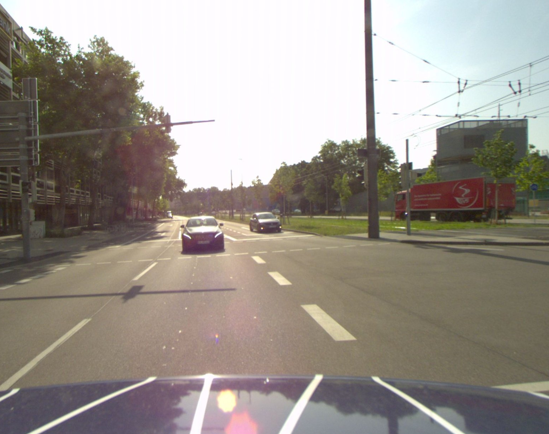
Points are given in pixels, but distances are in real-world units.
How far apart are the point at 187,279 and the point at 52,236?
20556 mm

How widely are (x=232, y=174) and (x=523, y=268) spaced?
190ft

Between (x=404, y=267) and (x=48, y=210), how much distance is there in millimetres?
45954

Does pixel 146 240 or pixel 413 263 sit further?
pixel 146 240

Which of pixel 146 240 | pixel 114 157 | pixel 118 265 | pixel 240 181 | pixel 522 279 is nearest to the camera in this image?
pixel 522 279

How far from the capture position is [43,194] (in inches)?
1180

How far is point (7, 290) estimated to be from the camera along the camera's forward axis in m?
6.95

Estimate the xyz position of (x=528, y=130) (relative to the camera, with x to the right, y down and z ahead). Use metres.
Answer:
(34.13, -12.08, 53.32)

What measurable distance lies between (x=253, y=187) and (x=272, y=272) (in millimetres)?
32666

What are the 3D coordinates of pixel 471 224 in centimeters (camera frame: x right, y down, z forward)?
(1331, 52, 2611)

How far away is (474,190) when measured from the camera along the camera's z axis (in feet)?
94.8

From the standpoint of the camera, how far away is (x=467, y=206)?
2939 centimetres

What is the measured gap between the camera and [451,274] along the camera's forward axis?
8.49 metres

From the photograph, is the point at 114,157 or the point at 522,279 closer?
the point at 522,279

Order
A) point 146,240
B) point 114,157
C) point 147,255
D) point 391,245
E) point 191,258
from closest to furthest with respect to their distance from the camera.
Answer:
1. point 191,258
2. point 147,255
3. point 391,245
4. point 146,240
5. point 114,157

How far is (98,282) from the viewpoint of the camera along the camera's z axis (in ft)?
25.5

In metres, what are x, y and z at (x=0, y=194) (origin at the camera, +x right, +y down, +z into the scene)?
(-21.47, -1.77, 21.53)

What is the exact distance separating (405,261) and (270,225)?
13.2 metres

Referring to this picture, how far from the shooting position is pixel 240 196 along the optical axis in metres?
50.2

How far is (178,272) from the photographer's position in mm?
9075

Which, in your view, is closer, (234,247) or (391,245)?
(391,245)

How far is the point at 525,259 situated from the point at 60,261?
15397 millimetres

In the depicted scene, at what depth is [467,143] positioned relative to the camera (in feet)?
169
